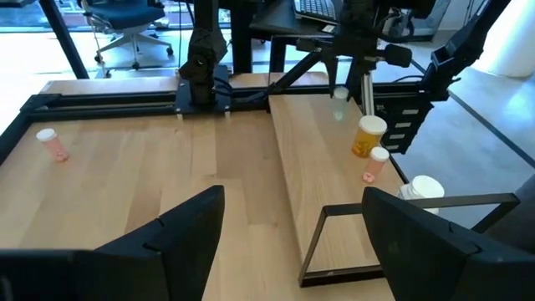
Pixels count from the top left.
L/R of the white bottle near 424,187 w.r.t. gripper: right
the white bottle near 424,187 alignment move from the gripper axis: right by 183 mm, down by 100 mm
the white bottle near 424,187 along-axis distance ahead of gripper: 207 mm
